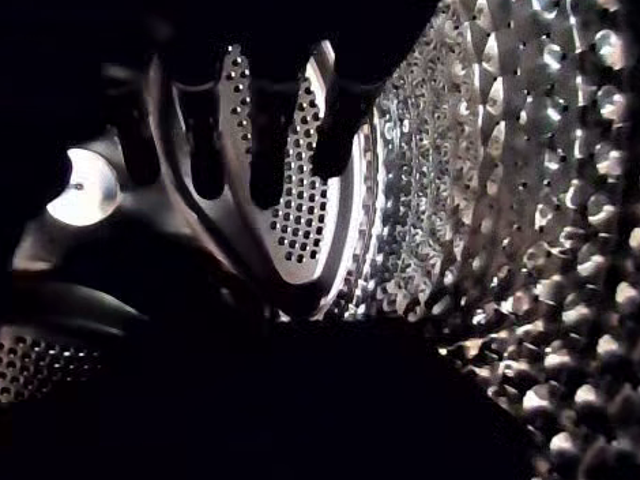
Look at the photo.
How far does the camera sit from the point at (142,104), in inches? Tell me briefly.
Roughly 4.4 in from the viewpoint.
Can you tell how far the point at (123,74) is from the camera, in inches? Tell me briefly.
Its depth is about 2.4 in.
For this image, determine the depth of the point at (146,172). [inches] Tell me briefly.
About 6.6 in.
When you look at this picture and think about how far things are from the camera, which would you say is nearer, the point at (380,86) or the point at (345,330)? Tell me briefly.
The point at (380,86) is closer.
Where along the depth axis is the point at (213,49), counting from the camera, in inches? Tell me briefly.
3.1 in, roughly.
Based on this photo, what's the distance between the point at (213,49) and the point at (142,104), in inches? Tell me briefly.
Looks like 1.8 in.
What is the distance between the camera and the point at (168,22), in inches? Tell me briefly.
It's about 2.4 in away.
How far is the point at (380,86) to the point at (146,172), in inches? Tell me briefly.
Around 4.0 in.
